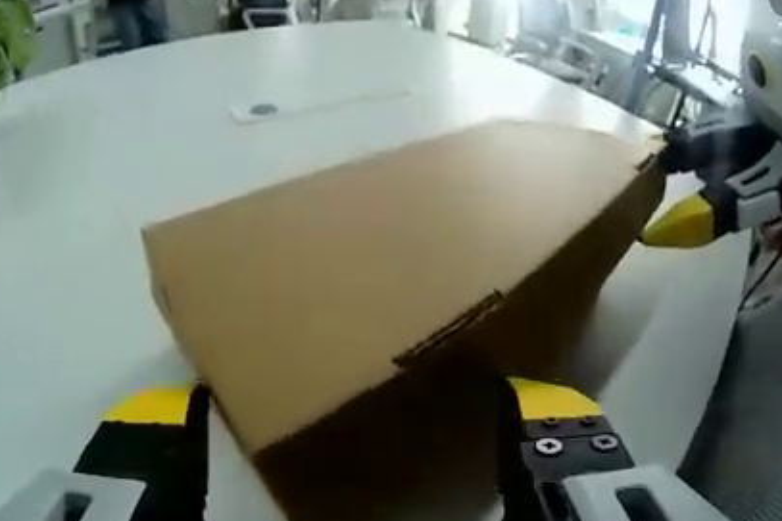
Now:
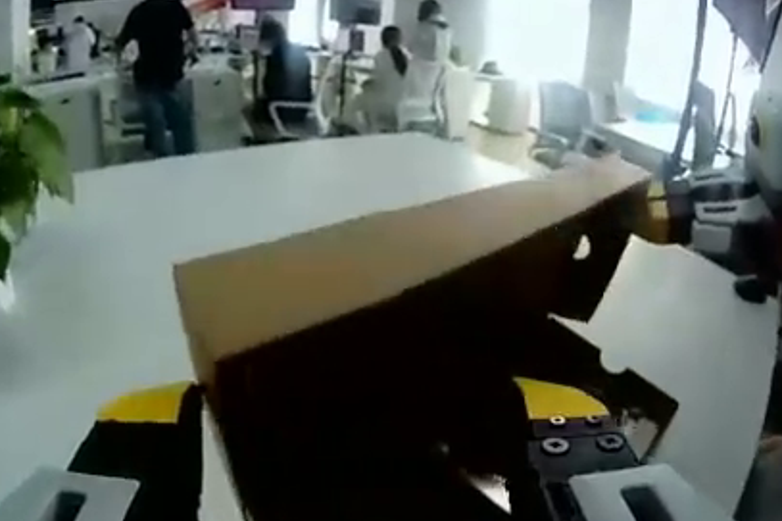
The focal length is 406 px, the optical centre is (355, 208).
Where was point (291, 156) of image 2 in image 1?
[264, 40]
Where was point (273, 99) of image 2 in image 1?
[247, 6]
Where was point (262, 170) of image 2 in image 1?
[235, 54]
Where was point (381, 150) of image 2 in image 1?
[348, 33]
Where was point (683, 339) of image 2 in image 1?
hidden
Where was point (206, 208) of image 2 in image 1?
[172, 80]
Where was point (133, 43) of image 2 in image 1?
out of view
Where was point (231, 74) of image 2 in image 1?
out of view
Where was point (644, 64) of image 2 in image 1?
out of view
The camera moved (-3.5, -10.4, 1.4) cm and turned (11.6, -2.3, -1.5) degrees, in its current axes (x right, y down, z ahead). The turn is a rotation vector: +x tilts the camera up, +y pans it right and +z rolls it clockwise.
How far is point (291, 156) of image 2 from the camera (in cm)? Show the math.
In image 1: (264, 40)
Lens distortion: too large to triangulate
Estimated depth ~ 101.5 cm
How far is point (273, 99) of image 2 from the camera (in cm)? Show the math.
In image 1: (247, 6)
Lens distortion: too large to triangulate
Estimated depth ~ 267.2 cm
